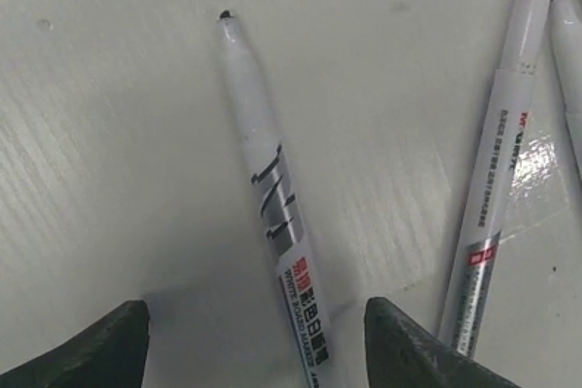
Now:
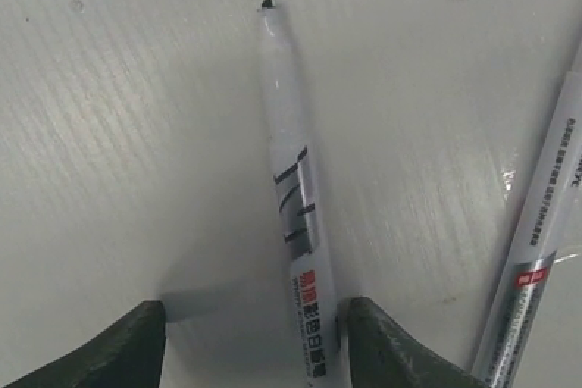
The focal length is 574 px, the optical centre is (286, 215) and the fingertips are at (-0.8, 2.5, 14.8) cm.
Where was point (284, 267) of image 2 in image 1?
[269, 263]
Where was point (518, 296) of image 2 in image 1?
[472, 274]
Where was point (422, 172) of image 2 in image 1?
[377, 168]
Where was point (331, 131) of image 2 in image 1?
[294, 135]
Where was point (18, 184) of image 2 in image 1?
out of view
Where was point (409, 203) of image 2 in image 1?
[367, 198]
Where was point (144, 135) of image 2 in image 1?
[114, 148]
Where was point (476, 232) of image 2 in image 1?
[429, 221]
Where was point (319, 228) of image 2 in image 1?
[301, 219]
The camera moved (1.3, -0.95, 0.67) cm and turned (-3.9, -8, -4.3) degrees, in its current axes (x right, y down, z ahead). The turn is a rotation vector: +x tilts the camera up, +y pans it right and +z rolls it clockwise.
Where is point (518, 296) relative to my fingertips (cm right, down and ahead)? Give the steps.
Match in image 1: (472, 274)
Lens distortion: small
Corrected for the turn = (472, 274) rotated by (3.9, 8, 4.3) degrees = (560, 255)
Shift in x = 560 − 518 = 42 px
Pixels from centre = 560 − 286 = 274 px
Depth = (focal length × move right − pixels from centre × move ahead) / shift = (574 × 1.3 − 274 × 0.67) / 42 = (746.2 − 183.58) / 42 = 562.62 / 42 = 13.4 cm
Right of the camera = (x − centre x) × depth / focal length = (518 − 286) × 13.4 / 574 = 5.4 cm
Down from the camera = (y − centre y) × depth / focal length = (296 − 215) × 13.4 / 574 = 1.9 cm
Offset = (right, down, depth) − fingertips = (5.4, 1.9, 13.4) − (-0.8, 2.5, 14.8) = (6.2, -0.6, -1.4) cm
Between the fingers? no
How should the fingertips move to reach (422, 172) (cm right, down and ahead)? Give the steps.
Match in image 1: (377, 168)
Lens distortion: small
Corrected for the turn = (377, 168) rotated by (3.9, 8, 4.3) degrees = (468, 136)
Shift in x = 468 − 422 = 46 px
Pixels from centre = 468 − 286 = 182 px
Depth = (focal length × move right − pixels from centre × move ahead) / shift = (574 × 1.3 − 182 × 0.67) / 46 = (746.2 − 121.94) / 46 = 624.26 / 46 = 13.6 cm
Right of the camera = (x − centre x) × depth / focal length = (422 − 286) × 13.6 / 574 = 3.2 cm
Down from the camera = (y − centre y) × depth / focal length = (172 − 215) × 13.6 / 574 = -1.0 cm
Offset = (right, down, depth) − fingertips = (3.2, -1.0, 13.6) − (-0.8, 2.5, 14.8) = (4.0, -3.5, -1.2) cm
Between the fingers? no
